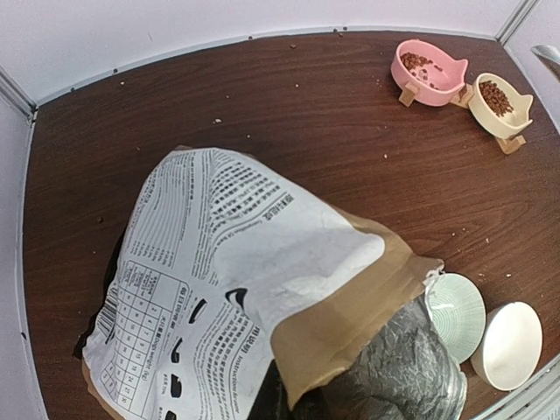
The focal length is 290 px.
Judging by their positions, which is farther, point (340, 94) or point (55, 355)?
point (340, 94)

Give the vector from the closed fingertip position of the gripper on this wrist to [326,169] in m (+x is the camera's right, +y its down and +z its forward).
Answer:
(0.053, -0.121, 0.304)

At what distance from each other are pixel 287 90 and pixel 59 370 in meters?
0.544

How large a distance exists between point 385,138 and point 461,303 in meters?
0.259

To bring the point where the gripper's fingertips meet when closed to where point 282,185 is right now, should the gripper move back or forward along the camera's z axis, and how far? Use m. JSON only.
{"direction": "forward", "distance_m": 0.060}

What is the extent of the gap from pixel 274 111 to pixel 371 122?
0.491 feet

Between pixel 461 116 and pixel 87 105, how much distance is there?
0.673 metres

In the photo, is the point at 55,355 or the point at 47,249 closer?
the point at 55,355

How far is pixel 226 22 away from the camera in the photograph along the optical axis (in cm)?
45.1

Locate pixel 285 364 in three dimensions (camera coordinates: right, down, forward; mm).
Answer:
(0, 41, 76)

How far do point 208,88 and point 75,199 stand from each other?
0.272m

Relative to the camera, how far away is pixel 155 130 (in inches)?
15.89

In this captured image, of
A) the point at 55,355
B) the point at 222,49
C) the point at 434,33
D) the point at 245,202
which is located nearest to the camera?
the point at 245,202

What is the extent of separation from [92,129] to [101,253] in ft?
0.711

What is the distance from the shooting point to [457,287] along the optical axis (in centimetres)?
30.7

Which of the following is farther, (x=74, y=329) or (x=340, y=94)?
(x=340, y=94)

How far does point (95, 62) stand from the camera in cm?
42.6

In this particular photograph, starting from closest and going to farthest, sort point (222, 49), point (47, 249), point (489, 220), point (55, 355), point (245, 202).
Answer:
point (245, 202) → point (55, 355) → point (47, 249) → point (489, 220) → point (222, 49)

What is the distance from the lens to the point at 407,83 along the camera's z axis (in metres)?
0.403

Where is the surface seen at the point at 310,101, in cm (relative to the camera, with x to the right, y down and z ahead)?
(3.5, -18.1, 43.1)

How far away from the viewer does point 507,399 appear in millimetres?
304

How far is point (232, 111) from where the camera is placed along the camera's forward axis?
1.374ft

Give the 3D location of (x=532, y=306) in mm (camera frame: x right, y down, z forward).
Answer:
(398, 143, 350)

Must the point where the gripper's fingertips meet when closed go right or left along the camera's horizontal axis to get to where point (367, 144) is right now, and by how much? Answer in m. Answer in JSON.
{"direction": "right", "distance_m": 0.117}

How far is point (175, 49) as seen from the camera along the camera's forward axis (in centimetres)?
46.5

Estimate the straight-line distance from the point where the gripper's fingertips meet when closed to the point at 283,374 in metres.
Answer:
0.018

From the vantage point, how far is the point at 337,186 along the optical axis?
15.34 inches
